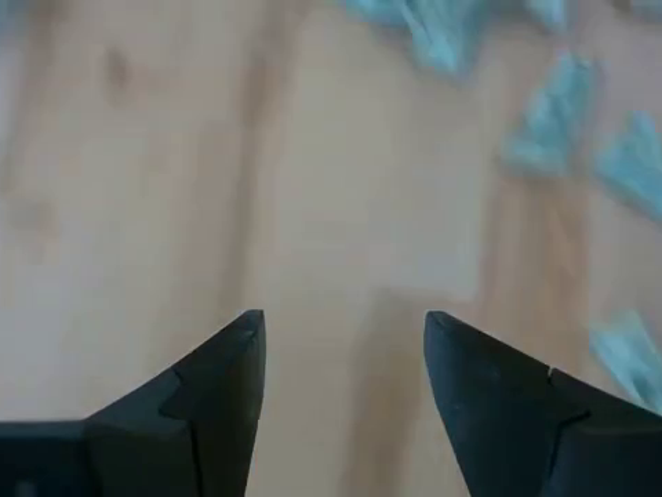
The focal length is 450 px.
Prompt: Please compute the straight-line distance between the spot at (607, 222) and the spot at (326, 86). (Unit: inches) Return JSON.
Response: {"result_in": 5.1}

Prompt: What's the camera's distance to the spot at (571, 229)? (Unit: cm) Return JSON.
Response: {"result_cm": 18.7}

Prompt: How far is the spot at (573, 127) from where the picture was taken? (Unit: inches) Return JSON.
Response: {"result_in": 7.5}

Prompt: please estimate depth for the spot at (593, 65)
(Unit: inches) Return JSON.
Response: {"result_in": 7.9}

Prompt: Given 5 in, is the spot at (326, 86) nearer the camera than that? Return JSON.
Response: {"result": false}

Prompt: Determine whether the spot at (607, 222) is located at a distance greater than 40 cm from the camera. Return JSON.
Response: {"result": false}

